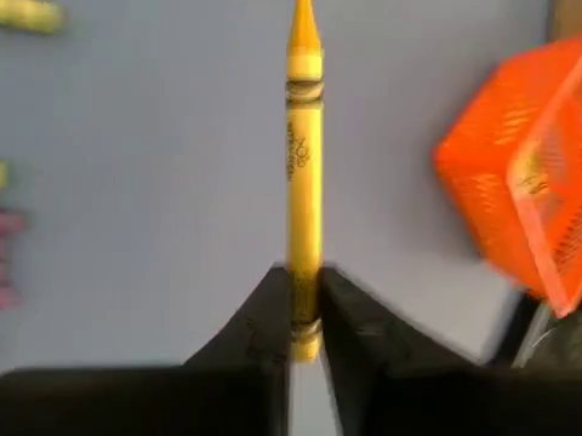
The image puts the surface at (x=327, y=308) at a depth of 90 mm.
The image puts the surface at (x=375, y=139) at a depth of 217 mm.
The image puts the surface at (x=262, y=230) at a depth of 189 mm.
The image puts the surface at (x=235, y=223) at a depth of 180 mm.
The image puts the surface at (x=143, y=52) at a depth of 139 mm.
